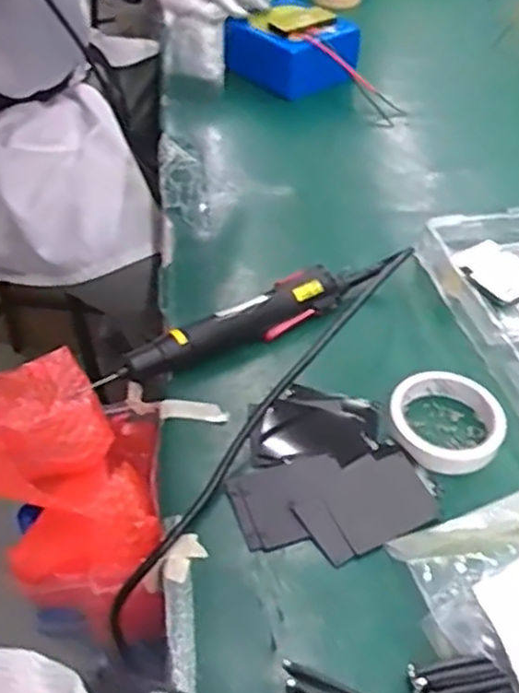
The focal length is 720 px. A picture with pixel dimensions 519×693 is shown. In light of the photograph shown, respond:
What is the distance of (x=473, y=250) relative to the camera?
2.509ft

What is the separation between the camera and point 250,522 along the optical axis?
0.530 metres

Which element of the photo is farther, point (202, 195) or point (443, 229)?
point (202, 195)

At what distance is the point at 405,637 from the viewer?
1.533ft

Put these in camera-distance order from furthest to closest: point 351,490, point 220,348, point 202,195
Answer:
point 202,195 → point 220,348 → point 351,490

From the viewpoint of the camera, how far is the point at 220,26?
1038 mm

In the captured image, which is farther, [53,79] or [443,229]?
[53,79]

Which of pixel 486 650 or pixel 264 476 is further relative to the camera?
pixel 264 476

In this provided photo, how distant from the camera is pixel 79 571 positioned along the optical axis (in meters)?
0.528

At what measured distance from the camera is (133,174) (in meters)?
0.940

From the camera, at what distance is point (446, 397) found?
0.621m

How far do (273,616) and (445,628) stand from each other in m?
0.113

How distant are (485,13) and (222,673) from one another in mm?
1091

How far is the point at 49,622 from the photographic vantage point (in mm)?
569

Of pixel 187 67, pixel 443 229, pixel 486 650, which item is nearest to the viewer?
pixel 486 650

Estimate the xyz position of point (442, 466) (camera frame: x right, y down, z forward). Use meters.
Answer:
(0.144, 0.095, 0.568)

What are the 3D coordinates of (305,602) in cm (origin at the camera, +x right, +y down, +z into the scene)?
(3.1, 17.4, 49.1)

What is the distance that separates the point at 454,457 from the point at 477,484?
1.18 inches

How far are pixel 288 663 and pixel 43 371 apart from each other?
0.284 m

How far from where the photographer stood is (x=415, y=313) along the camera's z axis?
2.377ft

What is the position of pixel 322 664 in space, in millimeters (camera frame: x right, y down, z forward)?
(40, 203, 459)

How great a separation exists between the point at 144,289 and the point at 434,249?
0.341 m

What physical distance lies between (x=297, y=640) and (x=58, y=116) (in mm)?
699
